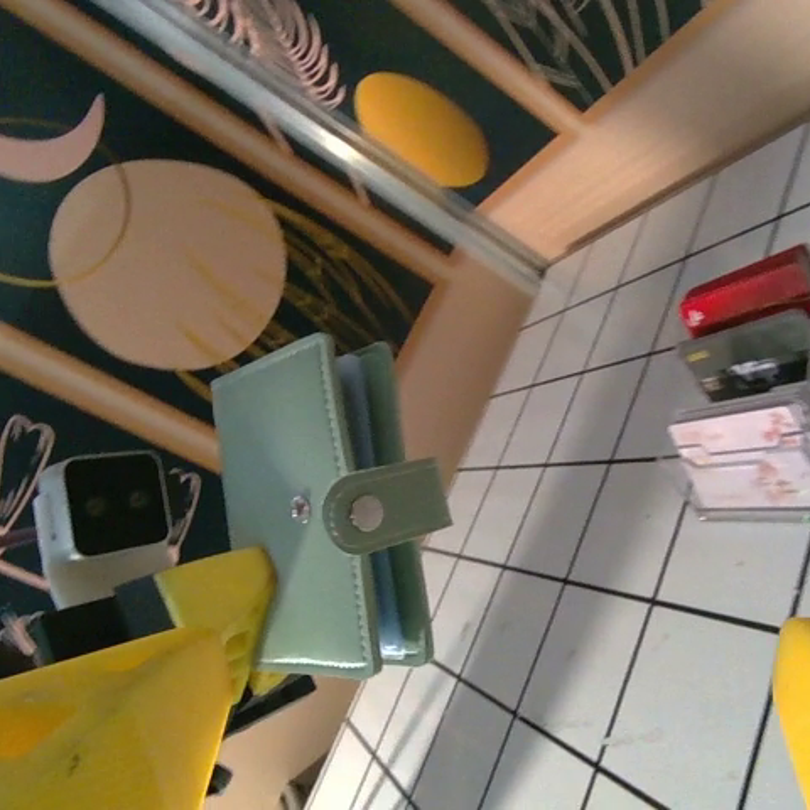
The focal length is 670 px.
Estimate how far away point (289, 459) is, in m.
0.215
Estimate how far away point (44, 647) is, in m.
0.237
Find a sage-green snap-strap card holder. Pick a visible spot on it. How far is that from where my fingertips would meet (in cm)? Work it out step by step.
Where the fingertips would meet: at (496, 658), depth ≈ 9.3 cm
Sage-green snap-strap card holder: at (301, 502), depth ≈ 21.0 cm
Forward = object depth − fingertip depth = 21.0 − 9.3 = 11.7 cm
Right of the fingertips ≈ -5.9 cm
Down from the fingertips ≈ -0.6 cm
Distance = √(forward² + right² + down²) = √(11.7² + (-5.9)² + (-0.6)²) = 13.1 cm
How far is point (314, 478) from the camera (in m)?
0.207
